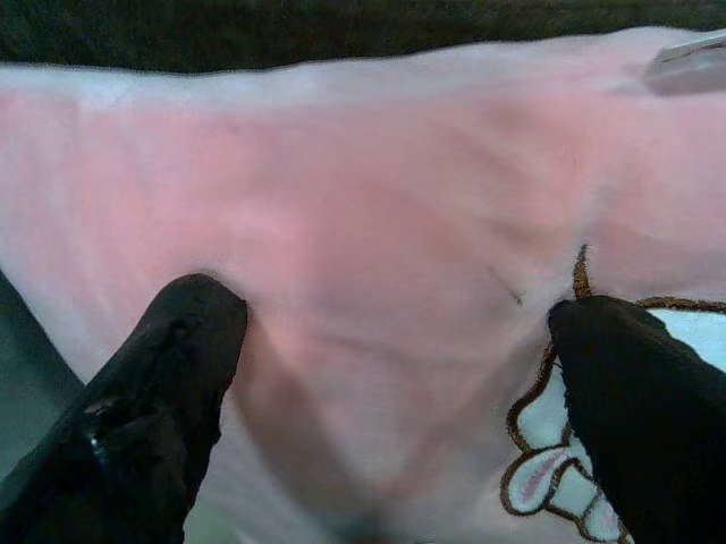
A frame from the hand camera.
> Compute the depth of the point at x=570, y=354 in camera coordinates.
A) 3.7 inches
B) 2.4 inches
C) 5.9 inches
A) 3.7 inches
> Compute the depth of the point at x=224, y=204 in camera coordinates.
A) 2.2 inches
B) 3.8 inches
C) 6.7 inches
B) 3.8 inches
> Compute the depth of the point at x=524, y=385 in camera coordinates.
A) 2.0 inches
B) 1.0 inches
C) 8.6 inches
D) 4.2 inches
D) 4.2 inches
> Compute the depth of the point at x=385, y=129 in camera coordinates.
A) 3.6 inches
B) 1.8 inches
A) 3.6 inches
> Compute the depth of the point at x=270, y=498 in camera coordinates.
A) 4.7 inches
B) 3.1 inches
A) 4.7 inches
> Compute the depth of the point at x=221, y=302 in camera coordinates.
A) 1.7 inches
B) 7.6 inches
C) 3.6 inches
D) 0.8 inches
C) 3.6 inches
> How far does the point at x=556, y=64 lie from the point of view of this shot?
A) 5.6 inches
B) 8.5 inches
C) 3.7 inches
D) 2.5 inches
C) 3.7 inches
